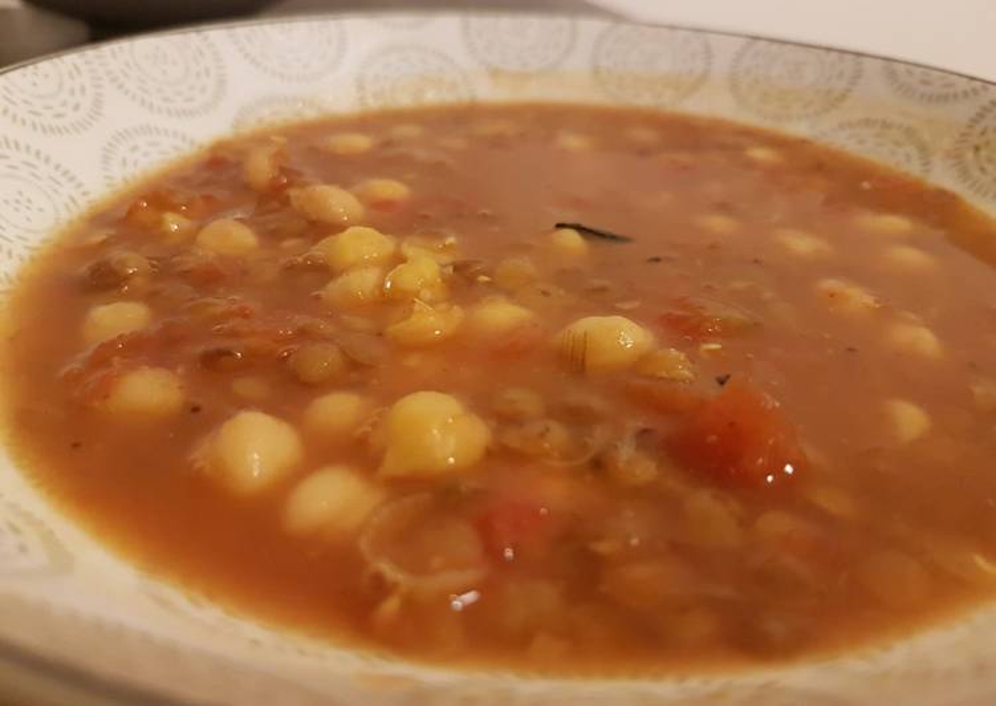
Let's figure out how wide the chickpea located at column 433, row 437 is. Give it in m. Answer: 0.010
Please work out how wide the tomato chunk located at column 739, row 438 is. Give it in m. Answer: 0.015
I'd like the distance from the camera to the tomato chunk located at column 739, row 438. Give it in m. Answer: 0.185
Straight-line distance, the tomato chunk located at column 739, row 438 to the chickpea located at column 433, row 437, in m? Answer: 0.037
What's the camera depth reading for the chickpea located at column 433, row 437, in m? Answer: 0.185
